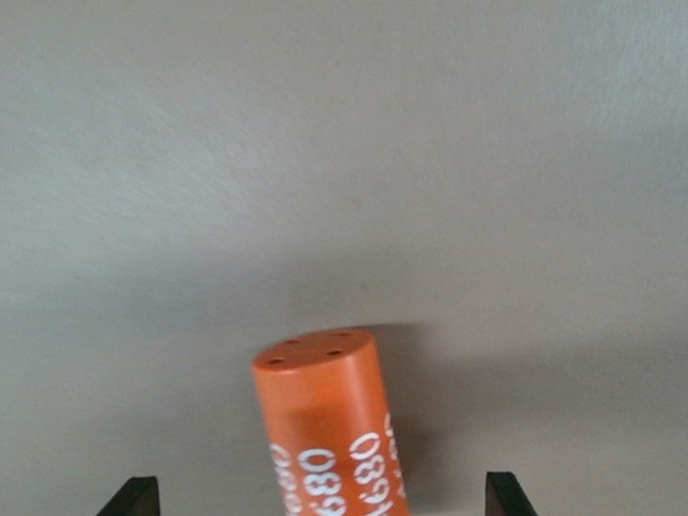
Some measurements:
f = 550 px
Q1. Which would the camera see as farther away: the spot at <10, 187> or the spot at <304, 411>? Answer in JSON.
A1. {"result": "spot at <10, 187>"}

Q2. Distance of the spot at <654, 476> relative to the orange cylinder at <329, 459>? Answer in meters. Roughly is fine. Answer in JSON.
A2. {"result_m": 0.12}

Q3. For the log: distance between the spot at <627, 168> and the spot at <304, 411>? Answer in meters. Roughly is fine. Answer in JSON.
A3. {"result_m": 0.14}

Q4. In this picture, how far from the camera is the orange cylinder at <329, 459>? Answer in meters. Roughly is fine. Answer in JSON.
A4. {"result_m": 0.19}

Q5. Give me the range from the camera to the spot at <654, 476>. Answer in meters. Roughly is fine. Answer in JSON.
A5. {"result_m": 0.20}

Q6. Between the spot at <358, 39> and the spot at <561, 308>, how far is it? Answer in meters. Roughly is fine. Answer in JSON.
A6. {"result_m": 0.12}

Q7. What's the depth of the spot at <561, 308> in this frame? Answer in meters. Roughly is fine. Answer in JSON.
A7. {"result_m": 0.20}

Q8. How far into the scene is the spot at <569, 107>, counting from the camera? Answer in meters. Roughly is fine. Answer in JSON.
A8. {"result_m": 0.19}

